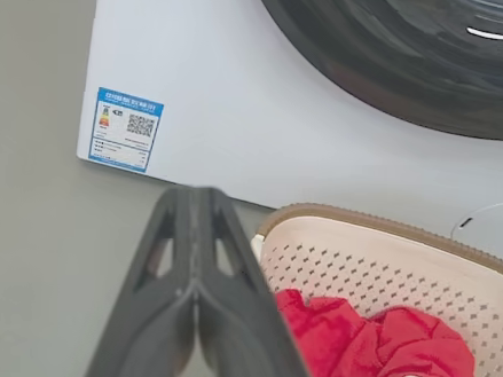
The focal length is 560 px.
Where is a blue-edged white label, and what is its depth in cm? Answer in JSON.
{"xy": [125, 118], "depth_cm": 56.0}
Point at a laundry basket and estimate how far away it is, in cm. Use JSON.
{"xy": [338, 253], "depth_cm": 52.7}
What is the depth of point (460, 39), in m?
0.430
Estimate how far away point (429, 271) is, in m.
0.526
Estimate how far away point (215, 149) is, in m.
0.574
